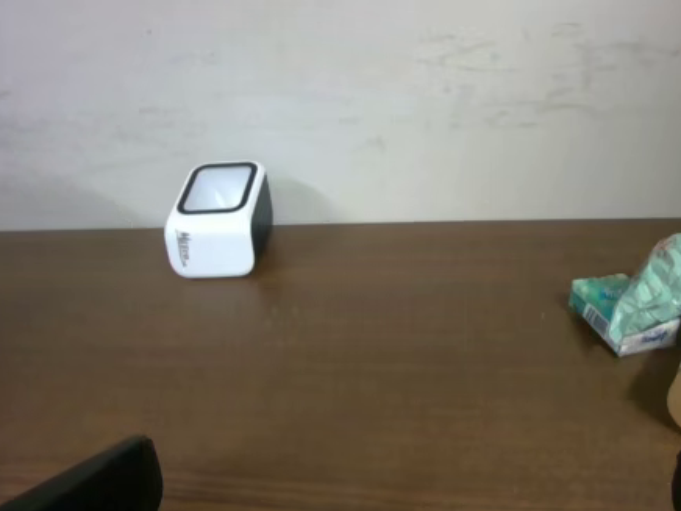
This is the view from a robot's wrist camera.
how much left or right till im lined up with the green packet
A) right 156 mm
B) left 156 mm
A) right 156 mm

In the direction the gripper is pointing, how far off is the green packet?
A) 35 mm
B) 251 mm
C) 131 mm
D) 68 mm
B) 251 mm

